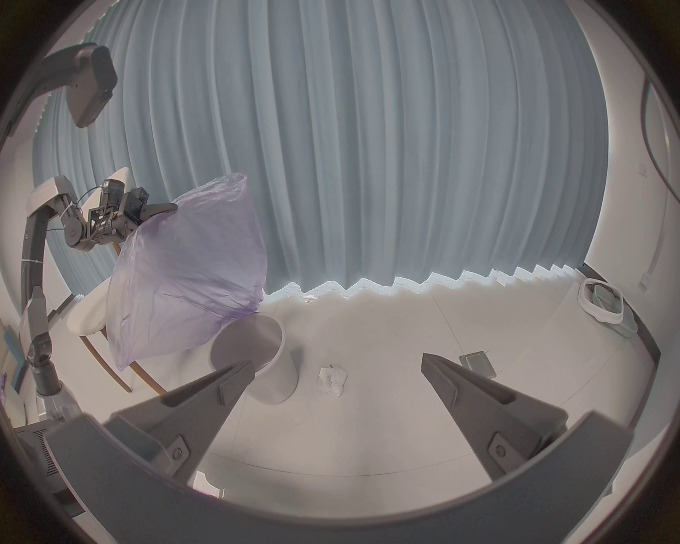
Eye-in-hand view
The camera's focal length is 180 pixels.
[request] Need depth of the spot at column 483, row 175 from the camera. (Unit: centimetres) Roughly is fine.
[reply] Around 63 centimetres.
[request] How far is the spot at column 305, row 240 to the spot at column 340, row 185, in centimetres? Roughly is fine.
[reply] Around 30 centimetres.
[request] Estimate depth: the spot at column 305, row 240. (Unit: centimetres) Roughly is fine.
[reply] Around 84 centimetres.
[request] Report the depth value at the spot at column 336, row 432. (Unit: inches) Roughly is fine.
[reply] Around 16 inches.
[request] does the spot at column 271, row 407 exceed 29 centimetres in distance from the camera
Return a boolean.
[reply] True
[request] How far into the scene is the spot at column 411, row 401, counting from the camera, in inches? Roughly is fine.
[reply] Around 18 inches.
